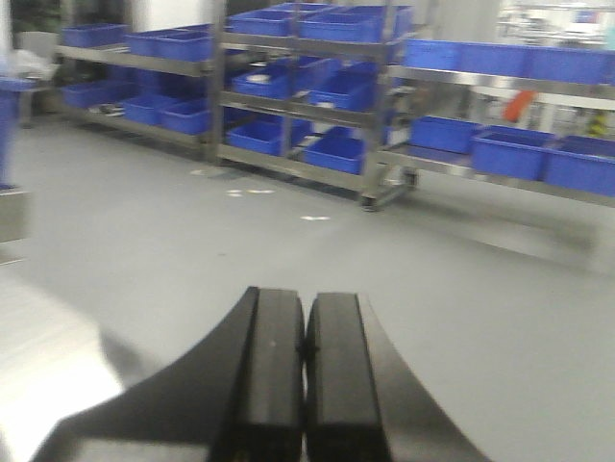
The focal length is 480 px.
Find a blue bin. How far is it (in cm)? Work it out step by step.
Position in the image: (440, 134)
Endpoints: (442, 149), (447, 118)
Size in the image = sqrt((447 - 442)**2 + (149 - 118)**2) = 31 px
Real size ~ 17.5 cm
Distance from the camera = focal length * real size / size in the image = 480 * 17.5 / 31 = 271.0 cm
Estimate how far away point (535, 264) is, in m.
2.285
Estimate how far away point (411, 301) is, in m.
1.940
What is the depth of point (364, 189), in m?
2.819
